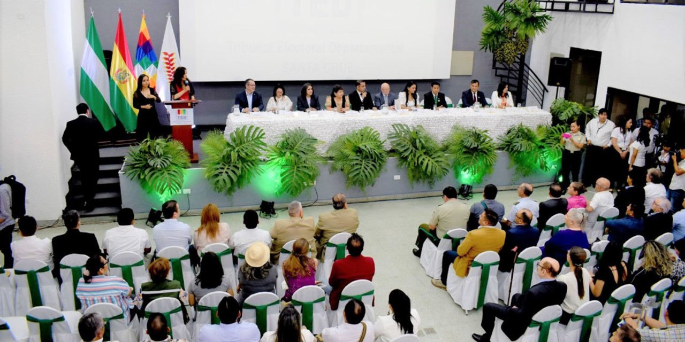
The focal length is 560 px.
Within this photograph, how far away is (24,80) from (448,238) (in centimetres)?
597

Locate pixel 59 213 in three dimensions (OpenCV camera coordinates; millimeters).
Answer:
(-4094, 616, 8164)

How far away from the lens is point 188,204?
27.8 ft

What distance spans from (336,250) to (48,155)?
4.56 m

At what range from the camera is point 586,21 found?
1241 centimetres

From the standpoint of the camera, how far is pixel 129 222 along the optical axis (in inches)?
229

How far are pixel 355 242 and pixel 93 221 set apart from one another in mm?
4713

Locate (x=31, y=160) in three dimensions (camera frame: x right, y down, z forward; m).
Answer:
(-4.36, -0.15, 7.92)

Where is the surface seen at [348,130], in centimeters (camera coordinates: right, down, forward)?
(9, -67, 919)

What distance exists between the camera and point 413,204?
9289 mm

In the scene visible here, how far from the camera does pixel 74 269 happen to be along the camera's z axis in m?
5.37

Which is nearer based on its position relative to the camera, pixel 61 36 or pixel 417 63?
pixel 61 36

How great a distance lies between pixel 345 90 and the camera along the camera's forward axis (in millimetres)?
12891

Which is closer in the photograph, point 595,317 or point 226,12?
point 595,317

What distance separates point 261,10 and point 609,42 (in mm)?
7227

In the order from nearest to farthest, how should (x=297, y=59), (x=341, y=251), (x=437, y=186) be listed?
(x=341, y=251) < (x=437, y=186) < (x=297, y=59)

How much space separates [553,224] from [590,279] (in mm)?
1633

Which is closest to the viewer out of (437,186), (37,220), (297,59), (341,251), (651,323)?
(651,323)

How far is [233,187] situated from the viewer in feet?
27.6

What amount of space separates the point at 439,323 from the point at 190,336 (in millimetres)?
2502

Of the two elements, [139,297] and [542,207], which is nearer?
[139,297]

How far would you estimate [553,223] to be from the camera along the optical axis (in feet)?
22.1

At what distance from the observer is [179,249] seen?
556cm
